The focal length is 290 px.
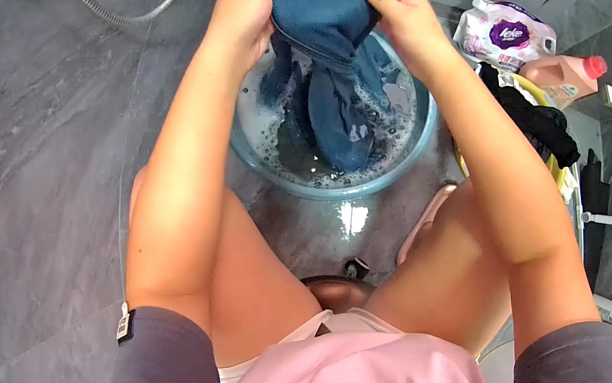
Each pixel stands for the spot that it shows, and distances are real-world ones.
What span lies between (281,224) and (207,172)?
1.738ft

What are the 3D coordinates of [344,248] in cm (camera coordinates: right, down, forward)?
(9.7, 14.5, 73.7)

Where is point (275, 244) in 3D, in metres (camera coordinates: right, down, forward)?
(-0.080, 0.138, 0.759)

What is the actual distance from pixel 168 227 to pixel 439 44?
0.962 feet

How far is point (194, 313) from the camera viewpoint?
249mm

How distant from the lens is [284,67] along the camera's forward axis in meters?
0.632

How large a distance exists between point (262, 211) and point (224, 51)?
57.7 centimetres

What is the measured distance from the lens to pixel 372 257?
728 mm

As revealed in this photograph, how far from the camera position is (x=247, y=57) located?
9.45 inches

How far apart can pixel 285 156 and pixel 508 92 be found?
559 millimetres

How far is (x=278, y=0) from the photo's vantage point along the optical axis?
0.228 metres

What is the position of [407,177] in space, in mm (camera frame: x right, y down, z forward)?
(266, -40, 747)

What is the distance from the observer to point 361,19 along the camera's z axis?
0.251 meters

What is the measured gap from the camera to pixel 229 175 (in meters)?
0.751

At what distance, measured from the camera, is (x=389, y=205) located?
745mm

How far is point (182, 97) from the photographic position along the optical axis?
8.79 inches

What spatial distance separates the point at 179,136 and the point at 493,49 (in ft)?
2.850
